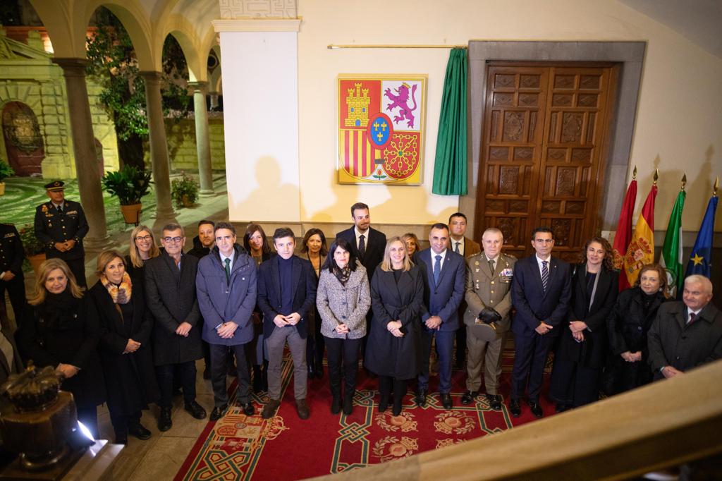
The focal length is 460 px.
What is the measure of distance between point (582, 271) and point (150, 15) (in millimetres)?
10127

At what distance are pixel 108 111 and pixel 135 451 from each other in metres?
15.5

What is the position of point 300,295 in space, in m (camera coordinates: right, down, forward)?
(-0.54, 0.50, 4.09)

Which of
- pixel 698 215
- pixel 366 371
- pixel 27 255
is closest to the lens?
pixel 366 371

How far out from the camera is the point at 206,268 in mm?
3936

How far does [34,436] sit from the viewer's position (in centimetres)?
136

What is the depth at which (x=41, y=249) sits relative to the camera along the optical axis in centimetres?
704

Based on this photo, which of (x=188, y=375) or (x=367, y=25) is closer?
(x=188, y=375)

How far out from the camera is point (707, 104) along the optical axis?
18.0 ft

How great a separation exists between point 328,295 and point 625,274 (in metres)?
3.67

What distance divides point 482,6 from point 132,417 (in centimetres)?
564

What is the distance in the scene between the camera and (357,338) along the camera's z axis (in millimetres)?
4070

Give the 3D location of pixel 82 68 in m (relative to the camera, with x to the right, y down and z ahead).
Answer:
(-5.00, -3.08, 8.17)

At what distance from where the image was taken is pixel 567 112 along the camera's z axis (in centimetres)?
577

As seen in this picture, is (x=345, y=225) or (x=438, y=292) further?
(x=345, y=225)

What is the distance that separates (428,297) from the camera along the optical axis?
4.24m

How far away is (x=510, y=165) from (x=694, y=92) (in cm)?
225

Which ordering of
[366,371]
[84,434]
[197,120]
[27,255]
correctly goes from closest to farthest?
[84,434], [366,371], [27,255], [197,120]

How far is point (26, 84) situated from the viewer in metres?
16.9

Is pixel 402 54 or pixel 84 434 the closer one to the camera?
pixel 84 434

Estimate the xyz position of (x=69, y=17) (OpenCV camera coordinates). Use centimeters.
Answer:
(-495, -379, 774)

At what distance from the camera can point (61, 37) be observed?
309 inches

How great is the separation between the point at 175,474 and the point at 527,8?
5.94 m
